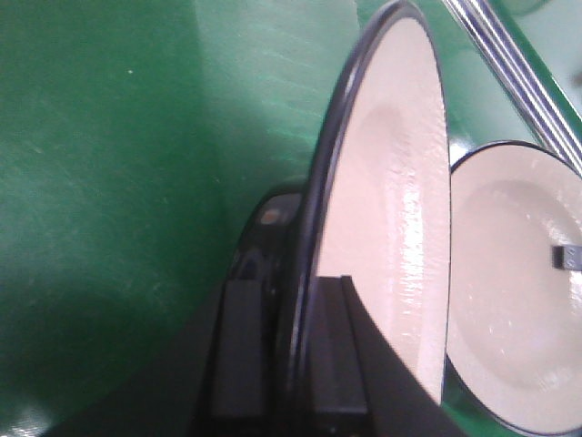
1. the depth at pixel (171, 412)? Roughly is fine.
6 centimeters
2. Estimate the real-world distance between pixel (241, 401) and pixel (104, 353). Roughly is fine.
18 centimeters
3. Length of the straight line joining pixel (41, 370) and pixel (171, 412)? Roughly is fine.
18 centimeters
